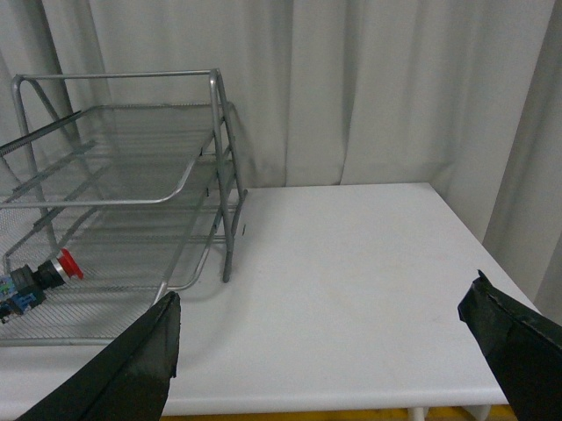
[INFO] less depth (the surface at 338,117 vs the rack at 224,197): The rack at 224,197.
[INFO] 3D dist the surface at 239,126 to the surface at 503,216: 599 millimeters.
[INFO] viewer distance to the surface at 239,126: 680 millimeters.
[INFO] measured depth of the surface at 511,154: 694 millimeters.
